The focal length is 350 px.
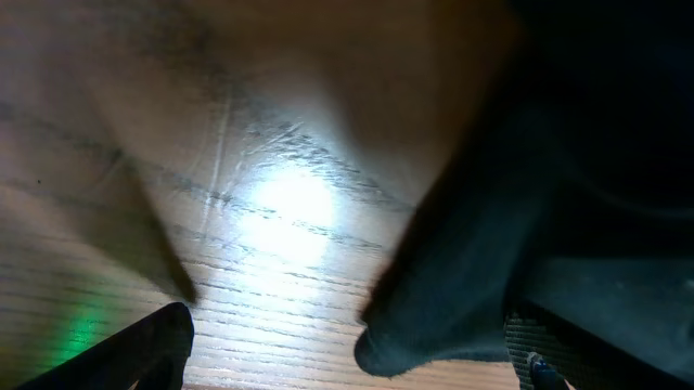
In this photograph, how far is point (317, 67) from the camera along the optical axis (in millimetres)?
63

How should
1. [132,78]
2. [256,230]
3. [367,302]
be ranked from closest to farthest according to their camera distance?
[132,78] < [256,230] < [367,302]

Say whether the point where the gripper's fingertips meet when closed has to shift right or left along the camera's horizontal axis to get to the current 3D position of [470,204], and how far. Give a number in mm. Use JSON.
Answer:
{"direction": "right", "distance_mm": 28}

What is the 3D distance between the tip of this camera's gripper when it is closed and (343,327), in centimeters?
1.8

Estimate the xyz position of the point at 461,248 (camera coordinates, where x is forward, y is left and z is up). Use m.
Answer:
(0.085, -0.027, -0.013)

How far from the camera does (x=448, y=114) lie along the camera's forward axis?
0.070m

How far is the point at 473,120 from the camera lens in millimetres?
71

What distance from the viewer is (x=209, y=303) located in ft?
0.324

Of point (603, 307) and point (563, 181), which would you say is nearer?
point (563, 181)

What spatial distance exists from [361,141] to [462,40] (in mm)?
26

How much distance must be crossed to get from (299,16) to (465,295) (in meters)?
0.076

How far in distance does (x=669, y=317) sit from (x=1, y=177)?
0.168 metres

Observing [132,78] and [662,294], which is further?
[662,294]

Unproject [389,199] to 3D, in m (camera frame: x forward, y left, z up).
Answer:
(0.082, -0.009, -0.001)

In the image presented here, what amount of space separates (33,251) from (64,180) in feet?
0.083

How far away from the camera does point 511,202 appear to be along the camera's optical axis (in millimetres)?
77

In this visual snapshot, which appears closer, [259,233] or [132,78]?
[132,78]

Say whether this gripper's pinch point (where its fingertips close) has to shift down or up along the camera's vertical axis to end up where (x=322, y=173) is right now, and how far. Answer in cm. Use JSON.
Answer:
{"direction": "up", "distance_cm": 3.8}

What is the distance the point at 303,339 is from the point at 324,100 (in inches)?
3.16

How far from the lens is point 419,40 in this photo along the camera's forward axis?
6.1 cm

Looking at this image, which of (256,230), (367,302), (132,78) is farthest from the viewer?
(367,302)

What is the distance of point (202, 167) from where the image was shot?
7.3 cm

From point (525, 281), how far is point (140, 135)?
0.312 feet

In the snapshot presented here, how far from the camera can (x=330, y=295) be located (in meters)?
0.101

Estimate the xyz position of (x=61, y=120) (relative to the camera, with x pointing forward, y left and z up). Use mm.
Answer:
(64, 53, 14)

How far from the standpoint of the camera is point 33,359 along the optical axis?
0.351 ft

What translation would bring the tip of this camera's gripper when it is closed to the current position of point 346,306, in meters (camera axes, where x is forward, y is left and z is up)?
(0.009, 0.000, 0.001)
